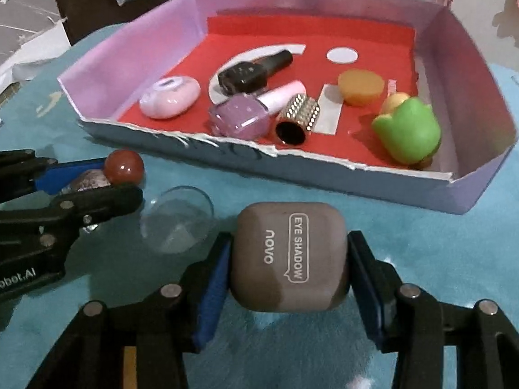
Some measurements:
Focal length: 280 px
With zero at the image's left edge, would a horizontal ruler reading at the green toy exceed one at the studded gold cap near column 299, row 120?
yes

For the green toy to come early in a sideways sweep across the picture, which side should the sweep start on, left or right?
right

